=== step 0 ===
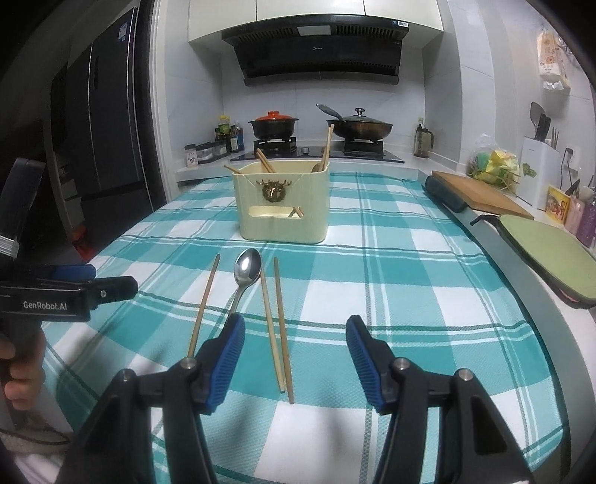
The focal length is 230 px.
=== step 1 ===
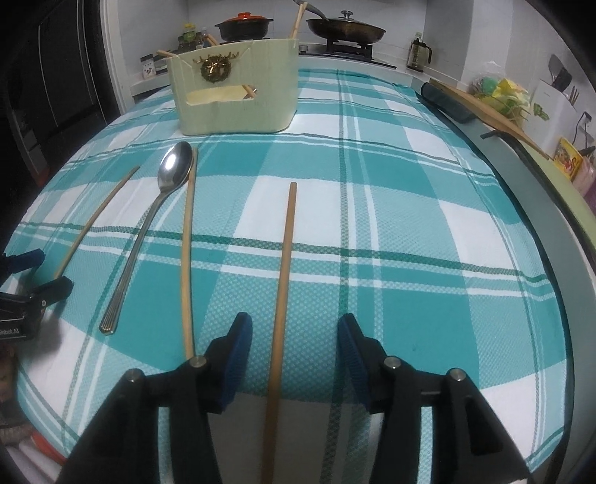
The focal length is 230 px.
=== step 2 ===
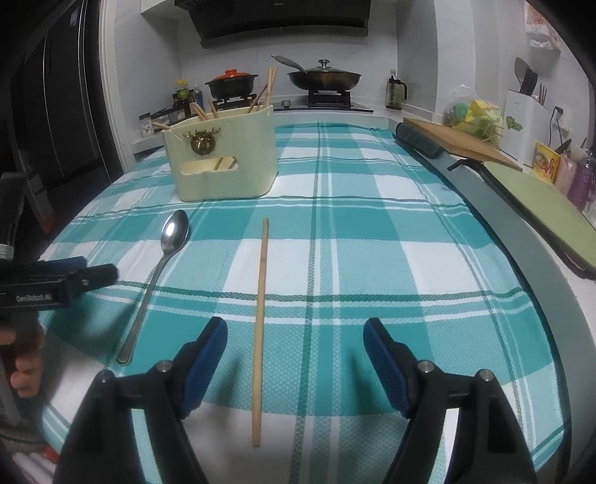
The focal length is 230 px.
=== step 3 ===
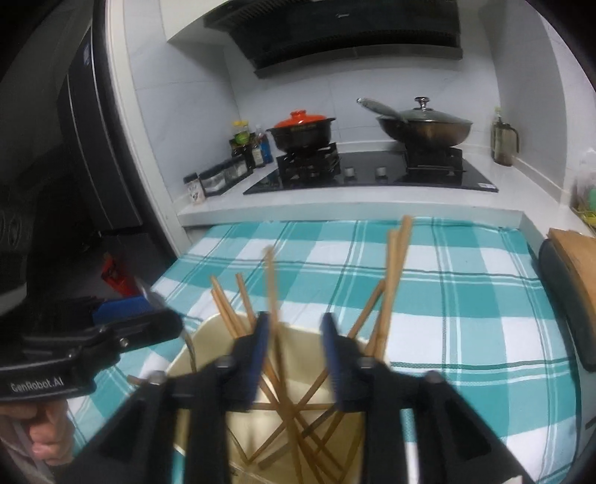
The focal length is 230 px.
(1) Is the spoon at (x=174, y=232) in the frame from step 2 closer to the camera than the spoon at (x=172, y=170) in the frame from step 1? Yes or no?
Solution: No.
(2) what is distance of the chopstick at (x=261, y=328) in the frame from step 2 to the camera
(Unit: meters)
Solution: Around 0.169 meters.
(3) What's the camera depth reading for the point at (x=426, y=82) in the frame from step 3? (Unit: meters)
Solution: Around 0.605 meters.
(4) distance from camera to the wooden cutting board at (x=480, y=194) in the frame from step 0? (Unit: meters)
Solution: Around 0.410 meters.
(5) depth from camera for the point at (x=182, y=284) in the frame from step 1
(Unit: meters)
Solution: Around 0.133 meters.
